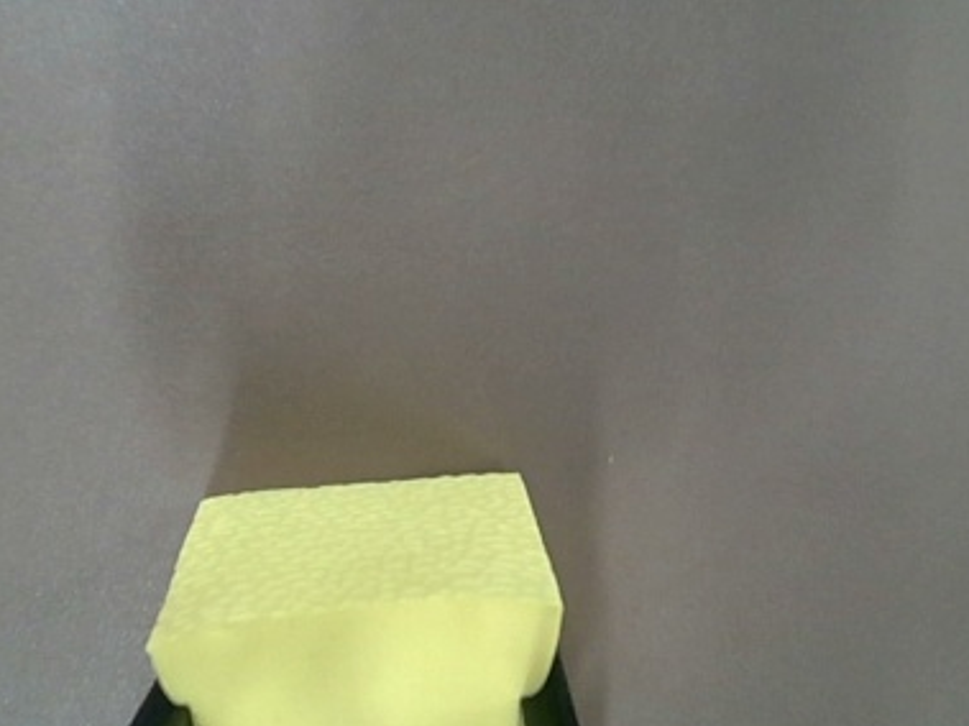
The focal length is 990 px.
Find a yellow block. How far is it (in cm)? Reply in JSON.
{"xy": [354, 637], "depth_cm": 13.1}
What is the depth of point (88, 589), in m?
0.193
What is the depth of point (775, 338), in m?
0.198
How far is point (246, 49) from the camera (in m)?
0.181
